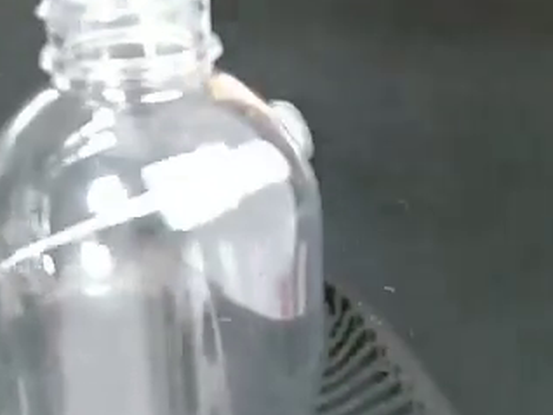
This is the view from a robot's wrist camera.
I'd like the distance from the camera to the spot at 419,160. Answer in centimeters. Answer in JSON. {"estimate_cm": 22.9}
Are the camera and the spot at 320,153 separated by more than 36cm? Answer in JSON. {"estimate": false}
How long would a straight line from the spot at 435,268 to the spot at 385,212 be in centimeters? Answer in JSON. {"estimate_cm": 2.2}
Depth to the spot at 315,132, please. Answer in centimeters. Answer in JSON. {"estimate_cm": 22.3}
